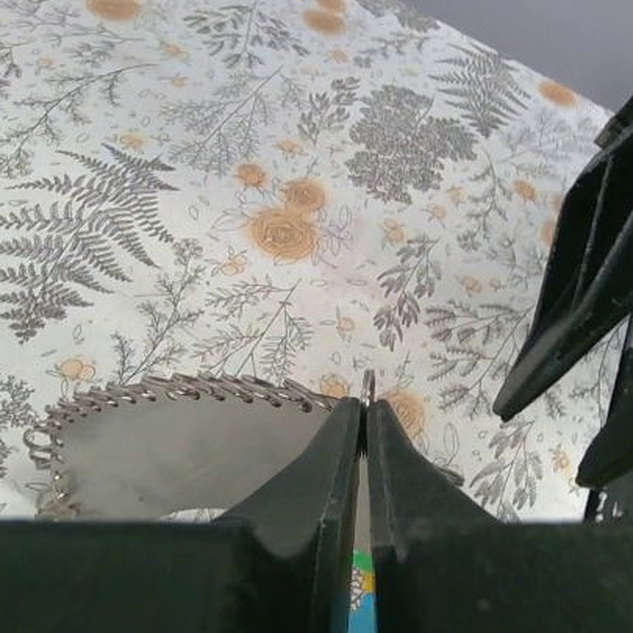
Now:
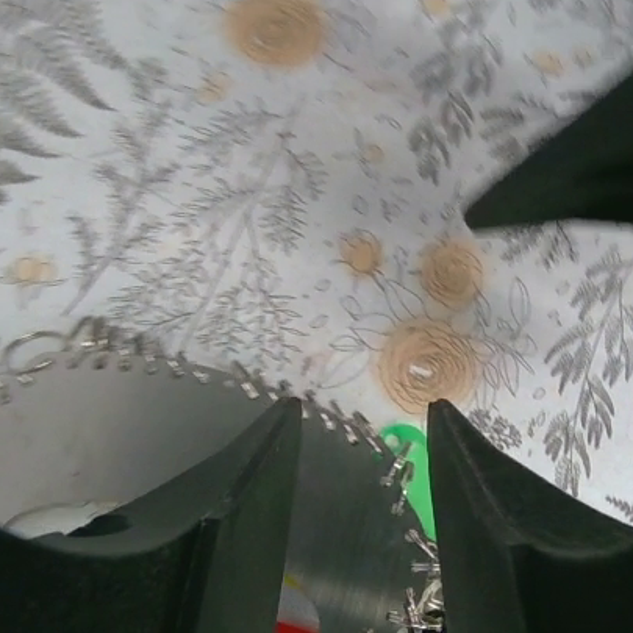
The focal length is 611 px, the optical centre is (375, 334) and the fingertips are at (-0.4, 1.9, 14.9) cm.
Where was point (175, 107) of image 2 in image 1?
[205, 272]
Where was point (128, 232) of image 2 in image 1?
[158, 352]
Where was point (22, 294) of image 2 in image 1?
[65, 386]
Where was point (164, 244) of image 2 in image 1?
[185, 365]
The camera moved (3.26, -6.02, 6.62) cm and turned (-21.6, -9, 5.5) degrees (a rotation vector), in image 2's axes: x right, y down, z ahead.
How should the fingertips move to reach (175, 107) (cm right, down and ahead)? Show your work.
Same point in image 1: (205, 272)
Lens distortion: small
Corrected for the turn = (205, 272) rotated by (21.6, 9, -5.5) degrees = (275, 38)
Shift in x = 275 - 175 = 100 px
Pixels from centre = 275 - 375 = -100 px
Depth = (focal length * move right - pixels from centre * move ahead) / shift = (611 * 3.26 - (-100) * 6.62) / 100 = (1991.86 - (-662)) / 100 = 2653.86 / 100 = 26.5 cm
Right of the camera ~ -8.8 cm
Down from the camera ~ -10.0 cm
From the fingertips = (right, down, depth) - fingertips = (-8.8, -10.0, 26.5) - (-0.4, 1.9, 14.9) = (-8.4, -11.9, 11.6) cm
Would closing now pinch that exact spot? no
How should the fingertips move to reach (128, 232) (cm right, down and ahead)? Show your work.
Same point in image 1: (158, 352)
Lens distortion: small
Corrected for the turn = (158, 352) rotated by (21.6, 9, -5.5) degrees = (245, 134)
Shift in x = 245 - 128 = 117 px
Pixels from centre = 245 - 375 = -130 px
Depth = (focal length * move right - pixels from centre * move ahead) / shift = (611 * 3.26 - (-130) * 6.62) / 117 = (1991.86 - (-860.6)) / 117 = 2852.46 / 117 = 24.4 cm
Right of the camera = (x - centre x) * depth / focal length = (128 - 375) * 24.4 / 611 = -9.9 cm
Down from the camera = (y - centre y) * depth / focal length = (232 - 334) * 24.4 / 611 = -4.1 cm
From the fingertips = (right, down, depth) - fingertips = (-9.9, -4.1, 24.4) - (-0.4, 1.9, 14.9) = (-9.5, -6.0, 9.5) cm
Would closing now pinch that exact spot? no
